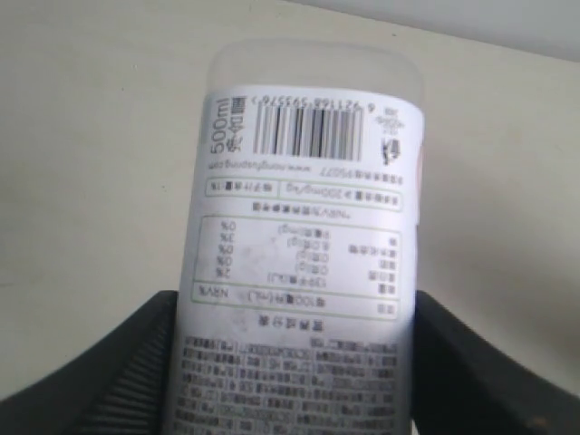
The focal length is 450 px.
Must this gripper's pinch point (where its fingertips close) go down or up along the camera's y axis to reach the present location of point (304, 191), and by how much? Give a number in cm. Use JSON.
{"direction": "up", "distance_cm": 3.6}

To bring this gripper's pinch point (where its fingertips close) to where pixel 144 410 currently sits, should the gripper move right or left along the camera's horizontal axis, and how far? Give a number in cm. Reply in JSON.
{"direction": "left", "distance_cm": 3.0}

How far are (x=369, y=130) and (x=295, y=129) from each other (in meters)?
0.017

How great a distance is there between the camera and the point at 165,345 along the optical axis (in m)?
0.102

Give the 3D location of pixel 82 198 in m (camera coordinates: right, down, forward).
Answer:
(-0.186, -0.001, 0.408)

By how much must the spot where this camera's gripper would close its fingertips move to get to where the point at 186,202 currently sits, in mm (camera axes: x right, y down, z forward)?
(-91, -31, 272)

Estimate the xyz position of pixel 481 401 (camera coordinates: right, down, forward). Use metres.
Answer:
(0.031, 0.033, 0.073)

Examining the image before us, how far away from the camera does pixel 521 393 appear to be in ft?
0.235

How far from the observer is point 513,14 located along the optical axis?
384 mm

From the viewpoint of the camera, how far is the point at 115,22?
19.35 inches

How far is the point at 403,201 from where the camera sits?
0.335 ft

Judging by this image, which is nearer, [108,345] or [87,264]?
[108,345]

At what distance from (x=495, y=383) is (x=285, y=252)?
0.046 m

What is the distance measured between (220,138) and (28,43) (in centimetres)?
50.1

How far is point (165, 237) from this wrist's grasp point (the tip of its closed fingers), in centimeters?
28.1

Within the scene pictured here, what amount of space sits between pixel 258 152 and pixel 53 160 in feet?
1.288

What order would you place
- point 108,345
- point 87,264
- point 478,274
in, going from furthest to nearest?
1. point 87,264
2. point 478,274
3. point 108,345

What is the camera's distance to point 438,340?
92mm

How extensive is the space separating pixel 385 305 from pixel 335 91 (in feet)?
0.163

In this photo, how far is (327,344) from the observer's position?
0.095 metres

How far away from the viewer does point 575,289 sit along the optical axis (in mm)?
319

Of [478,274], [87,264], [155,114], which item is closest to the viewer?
[478,274]

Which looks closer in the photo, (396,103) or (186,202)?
(396,103)

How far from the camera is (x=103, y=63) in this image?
1.541ft

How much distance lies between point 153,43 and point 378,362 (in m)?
0.455

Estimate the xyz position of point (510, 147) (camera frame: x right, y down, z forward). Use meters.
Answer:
(0.182, -0.043, 0.369)
